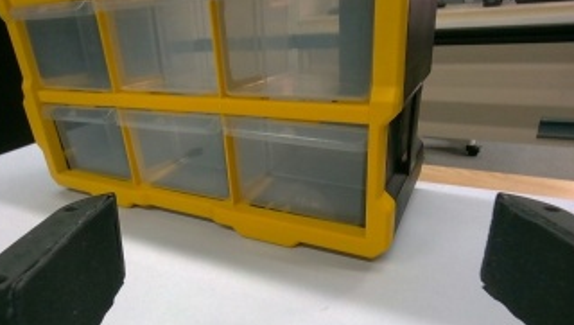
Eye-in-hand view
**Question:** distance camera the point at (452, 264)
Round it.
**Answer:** 0.29 m

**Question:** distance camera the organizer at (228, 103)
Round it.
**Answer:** 0.30 m

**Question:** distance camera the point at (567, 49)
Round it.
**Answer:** 1.18 m

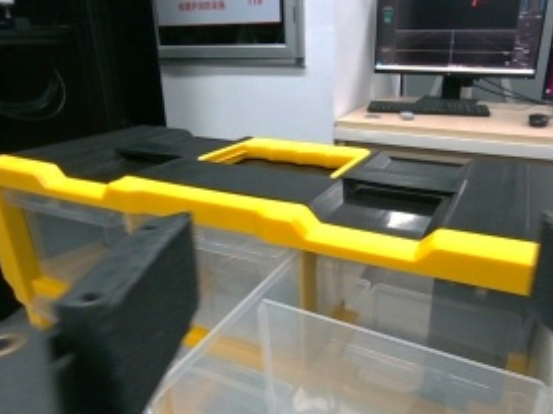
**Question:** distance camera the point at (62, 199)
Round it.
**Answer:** 0.30 m

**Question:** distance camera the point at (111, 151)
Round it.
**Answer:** 0.35 m

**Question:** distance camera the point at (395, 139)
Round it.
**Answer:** 1.32 m

